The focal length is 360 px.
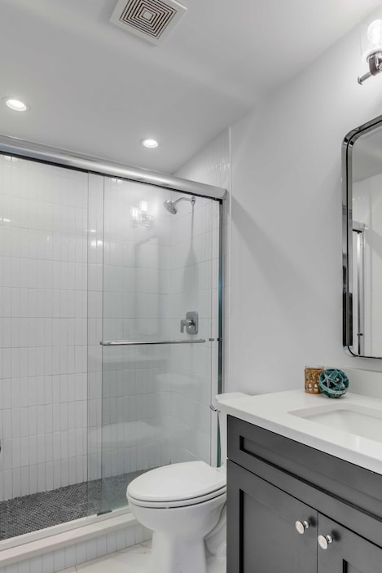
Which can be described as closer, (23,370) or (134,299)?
(134,299)

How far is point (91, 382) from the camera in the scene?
1.89 meters

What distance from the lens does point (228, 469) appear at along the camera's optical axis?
3.79 feet

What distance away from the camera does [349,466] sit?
2.47ft

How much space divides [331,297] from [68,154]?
132 centimetres

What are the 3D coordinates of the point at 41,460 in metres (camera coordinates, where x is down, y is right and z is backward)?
(1.15, -0.99, -2.35)

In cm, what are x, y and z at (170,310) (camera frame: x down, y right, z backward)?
(14, -11, -208)

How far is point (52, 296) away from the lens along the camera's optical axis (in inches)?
98.8

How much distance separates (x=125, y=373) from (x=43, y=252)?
1.12m

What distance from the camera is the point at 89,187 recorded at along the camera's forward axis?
7.54 feet

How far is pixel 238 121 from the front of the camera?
2123mm

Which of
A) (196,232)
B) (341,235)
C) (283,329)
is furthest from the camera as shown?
(196,232)

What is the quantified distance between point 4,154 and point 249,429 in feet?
4.88

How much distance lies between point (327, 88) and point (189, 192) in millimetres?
856

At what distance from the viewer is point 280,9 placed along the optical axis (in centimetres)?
140

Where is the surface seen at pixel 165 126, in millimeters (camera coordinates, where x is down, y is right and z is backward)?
(-913, -141, -2212)

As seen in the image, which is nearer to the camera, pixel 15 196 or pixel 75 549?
pixel 75 549

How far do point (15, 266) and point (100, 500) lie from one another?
1527 millimetres

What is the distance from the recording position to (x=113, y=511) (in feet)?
5.96

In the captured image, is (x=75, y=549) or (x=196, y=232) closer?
(x=75, y=549)

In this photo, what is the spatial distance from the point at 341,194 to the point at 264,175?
0.55 meters

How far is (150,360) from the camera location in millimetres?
1991

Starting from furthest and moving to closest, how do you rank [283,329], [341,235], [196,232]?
[196,232]
[283,329]
[341,235]
